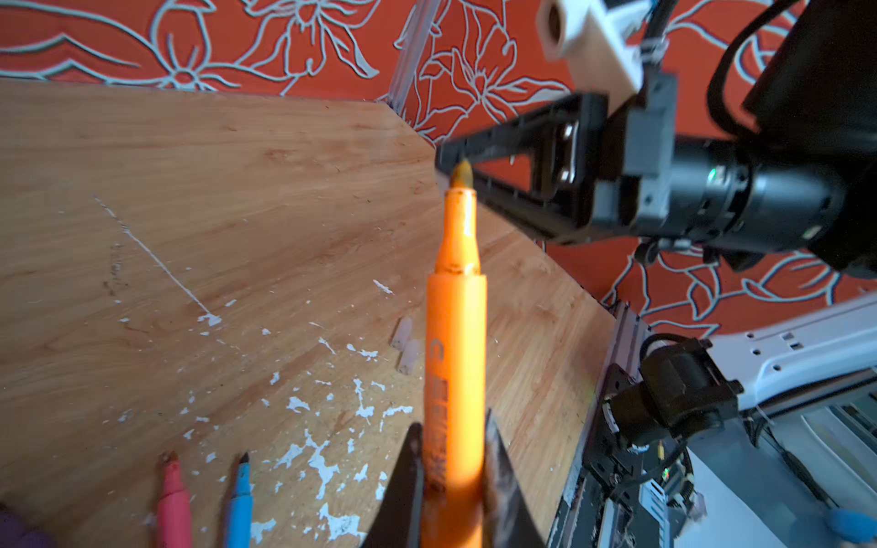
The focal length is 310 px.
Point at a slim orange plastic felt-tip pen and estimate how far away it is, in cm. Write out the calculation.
Position in the image: (446, 305)
Opposite edges: (426, 353), (485, 355)
Apparent span = √((485 - 426)² + (355 - 353)²) = 59 px
Real span ≈ 1.4 cm
Depth = focal length × real span / apparent span = 310 × 1.4 / 59 = 7.4 cm
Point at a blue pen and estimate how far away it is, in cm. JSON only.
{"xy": [239, 518], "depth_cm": 20.0}
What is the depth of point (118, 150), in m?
0.344
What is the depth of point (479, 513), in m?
0.074
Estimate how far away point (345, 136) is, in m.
0.583
